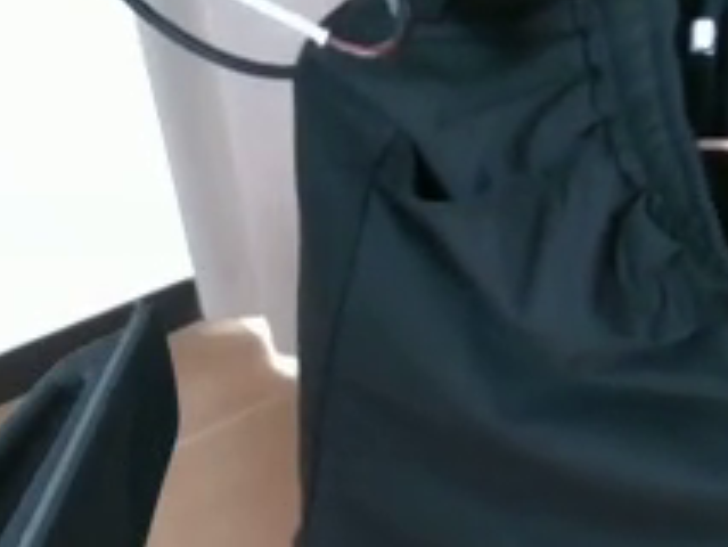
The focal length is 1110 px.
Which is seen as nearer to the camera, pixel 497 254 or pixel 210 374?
pixel 497 254

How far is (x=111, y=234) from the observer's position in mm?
1832

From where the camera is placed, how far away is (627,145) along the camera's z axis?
44.4cm

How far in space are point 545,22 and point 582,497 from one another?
251 millimetres

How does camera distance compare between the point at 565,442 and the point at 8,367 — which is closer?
the point at 565,442

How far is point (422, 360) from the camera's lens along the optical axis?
0.536 metres

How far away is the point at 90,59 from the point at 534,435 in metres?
1.292

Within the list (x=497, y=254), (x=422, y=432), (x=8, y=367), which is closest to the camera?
(x=497, y=254)

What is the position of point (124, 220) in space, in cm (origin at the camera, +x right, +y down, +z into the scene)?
(-36.7, -7.8, 183.4)

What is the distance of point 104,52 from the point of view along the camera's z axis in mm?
1688

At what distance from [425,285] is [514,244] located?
5.7 cm

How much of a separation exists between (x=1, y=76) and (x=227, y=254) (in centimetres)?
42.6

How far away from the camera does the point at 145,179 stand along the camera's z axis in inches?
71.63

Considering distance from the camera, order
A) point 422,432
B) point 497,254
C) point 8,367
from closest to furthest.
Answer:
1. point 497,254
2. point 422,432
3. point 8,367

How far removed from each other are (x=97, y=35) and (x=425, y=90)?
4.236 feet

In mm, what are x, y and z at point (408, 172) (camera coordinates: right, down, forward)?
(21, -42, 484)

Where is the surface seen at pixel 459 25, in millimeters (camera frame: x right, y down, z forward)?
(41, -98, 457)

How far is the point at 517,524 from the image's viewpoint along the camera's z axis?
0.589 metres

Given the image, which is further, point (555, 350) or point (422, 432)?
point (422, 432)

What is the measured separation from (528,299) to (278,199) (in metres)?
1.216

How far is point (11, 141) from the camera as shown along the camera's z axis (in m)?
1.679

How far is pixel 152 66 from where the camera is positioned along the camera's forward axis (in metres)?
1.704

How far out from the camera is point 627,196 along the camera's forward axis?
44.9 centimetres
